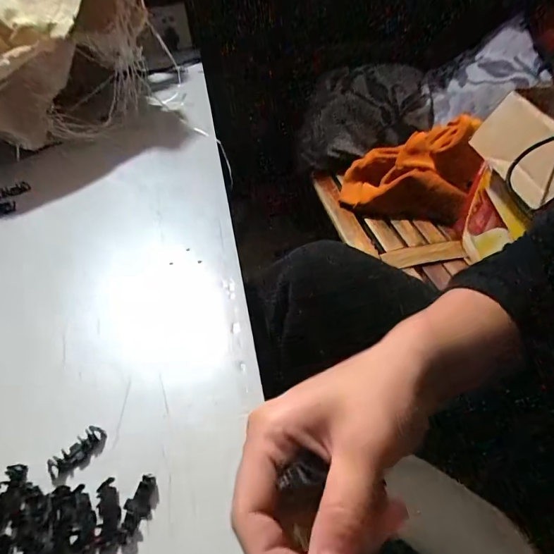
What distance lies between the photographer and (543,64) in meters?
0.836

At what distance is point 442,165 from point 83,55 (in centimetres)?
66.8

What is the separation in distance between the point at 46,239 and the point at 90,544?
32.9cm

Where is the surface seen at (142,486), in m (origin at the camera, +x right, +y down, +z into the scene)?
(-0.079, 0.122, 0.230)

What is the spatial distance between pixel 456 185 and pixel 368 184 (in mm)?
183

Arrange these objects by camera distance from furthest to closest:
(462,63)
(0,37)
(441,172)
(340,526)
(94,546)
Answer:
(462,63) → (441,172) → (0,37) → (94,546) → (340,526)

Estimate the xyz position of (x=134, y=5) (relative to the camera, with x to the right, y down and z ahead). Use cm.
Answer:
(-22.4, -42.6, 61.9)

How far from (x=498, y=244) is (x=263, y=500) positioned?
2.114 ft

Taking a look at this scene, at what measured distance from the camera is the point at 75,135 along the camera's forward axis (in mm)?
557

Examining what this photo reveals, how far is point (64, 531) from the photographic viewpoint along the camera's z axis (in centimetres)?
21.4

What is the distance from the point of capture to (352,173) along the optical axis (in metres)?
0.913

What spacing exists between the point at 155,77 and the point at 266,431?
79.8 centimetres

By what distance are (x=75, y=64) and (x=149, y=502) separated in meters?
0.594

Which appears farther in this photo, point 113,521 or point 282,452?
point 113,521

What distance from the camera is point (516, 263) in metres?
0.441

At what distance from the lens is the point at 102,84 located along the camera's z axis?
1.947ft

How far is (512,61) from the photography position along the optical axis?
2.924ft

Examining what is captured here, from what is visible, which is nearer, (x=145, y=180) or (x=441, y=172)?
(x=145, y=180)

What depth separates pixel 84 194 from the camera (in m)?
0.470

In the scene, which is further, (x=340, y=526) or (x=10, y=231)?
(x=10, y=231)

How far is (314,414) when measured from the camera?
17.6 cm

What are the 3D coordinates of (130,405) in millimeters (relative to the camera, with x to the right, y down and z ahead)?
(-102, 89, 275)

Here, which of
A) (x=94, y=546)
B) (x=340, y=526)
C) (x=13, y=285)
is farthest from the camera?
(x=13, y=285)
